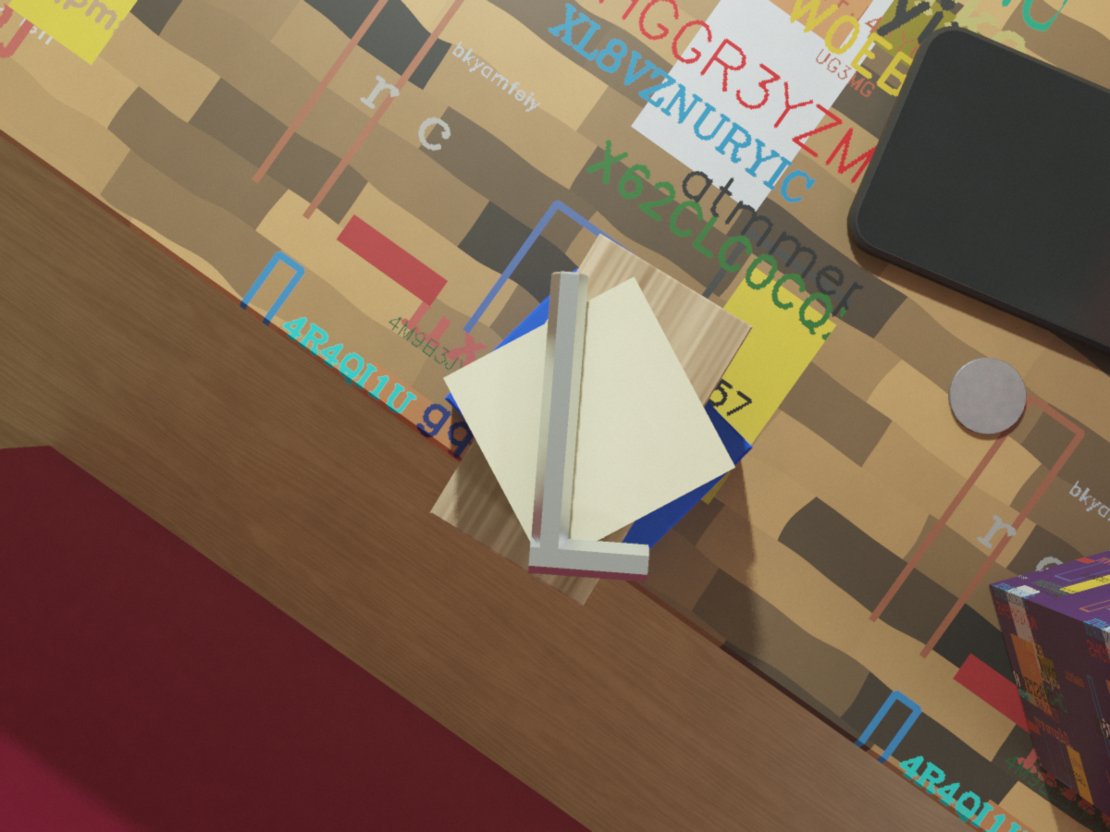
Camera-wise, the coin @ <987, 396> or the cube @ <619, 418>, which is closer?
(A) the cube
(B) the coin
(A)
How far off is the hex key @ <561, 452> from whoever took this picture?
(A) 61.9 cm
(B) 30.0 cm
(B)
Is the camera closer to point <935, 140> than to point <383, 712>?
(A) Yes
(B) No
(A)
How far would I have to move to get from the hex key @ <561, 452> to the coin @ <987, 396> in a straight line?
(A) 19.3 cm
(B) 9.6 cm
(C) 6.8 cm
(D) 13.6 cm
(A)
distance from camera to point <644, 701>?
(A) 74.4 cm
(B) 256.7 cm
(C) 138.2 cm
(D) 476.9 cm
(C)
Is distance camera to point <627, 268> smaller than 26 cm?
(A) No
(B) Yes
(A)
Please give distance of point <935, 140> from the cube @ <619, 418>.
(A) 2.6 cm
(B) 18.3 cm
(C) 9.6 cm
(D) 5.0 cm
(B)
